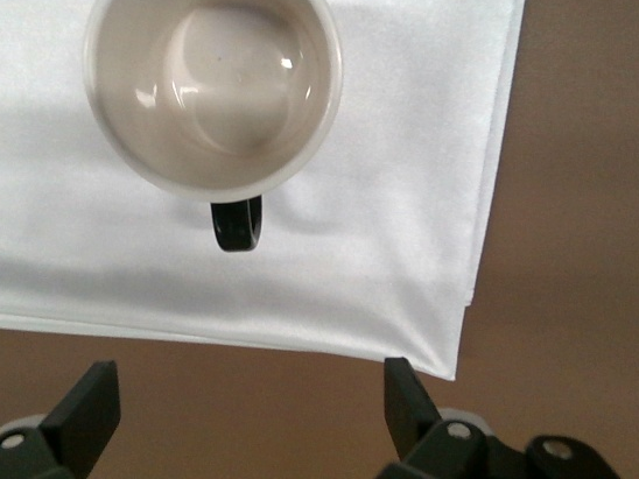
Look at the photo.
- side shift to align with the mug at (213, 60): 0.024 m left
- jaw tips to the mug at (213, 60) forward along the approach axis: 0.087 m
